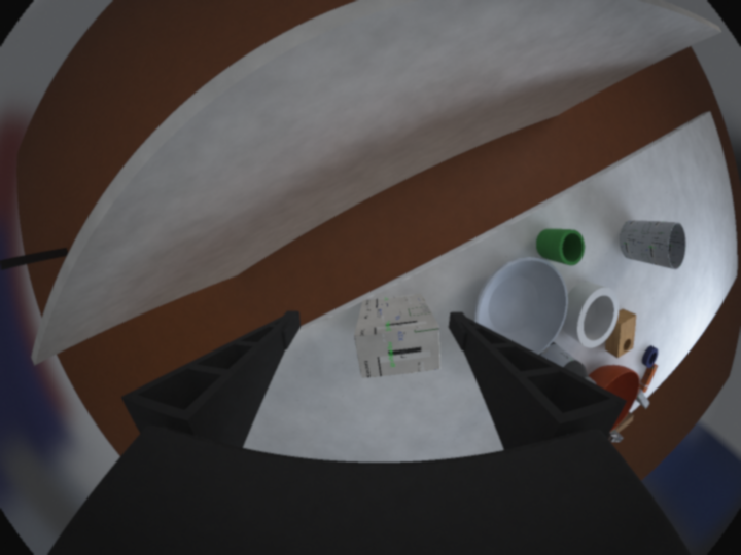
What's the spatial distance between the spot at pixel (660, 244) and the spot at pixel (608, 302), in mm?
135 millimeters.
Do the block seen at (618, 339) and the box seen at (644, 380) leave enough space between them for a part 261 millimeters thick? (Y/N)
N.
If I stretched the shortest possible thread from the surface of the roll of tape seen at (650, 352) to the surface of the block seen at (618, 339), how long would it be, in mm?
128 millimeters.
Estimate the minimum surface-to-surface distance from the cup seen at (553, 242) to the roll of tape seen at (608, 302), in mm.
70 millimeters.
